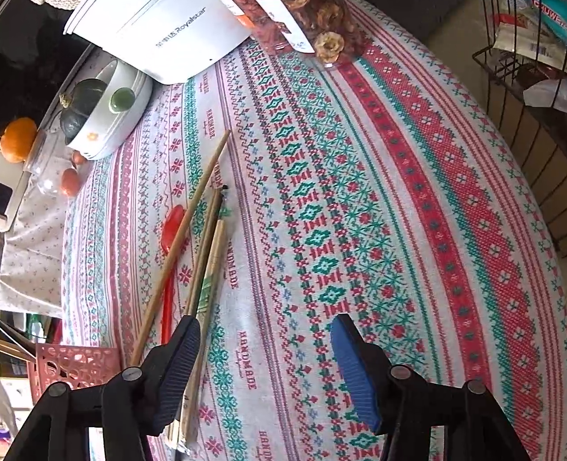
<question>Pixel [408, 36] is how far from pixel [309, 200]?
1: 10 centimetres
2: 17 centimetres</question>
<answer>2</answer>
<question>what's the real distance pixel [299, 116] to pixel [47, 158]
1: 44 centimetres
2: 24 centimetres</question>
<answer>1</answer>
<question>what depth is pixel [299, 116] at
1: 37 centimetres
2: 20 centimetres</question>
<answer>2</answer>
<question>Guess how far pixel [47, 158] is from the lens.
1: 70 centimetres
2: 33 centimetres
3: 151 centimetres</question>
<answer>2</answer>
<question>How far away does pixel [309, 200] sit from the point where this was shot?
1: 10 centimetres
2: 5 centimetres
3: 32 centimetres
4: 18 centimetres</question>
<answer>4</answer>
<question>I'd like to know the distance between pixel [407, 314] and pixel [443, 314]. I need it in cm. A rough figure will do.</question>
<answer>2 centimetres</answer>
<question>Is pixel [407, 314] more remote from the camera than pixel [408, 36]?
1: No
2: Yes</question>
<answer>1</answer>
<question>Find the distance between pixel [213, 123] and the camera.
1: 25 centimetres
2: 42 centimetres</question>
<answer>1</answer>
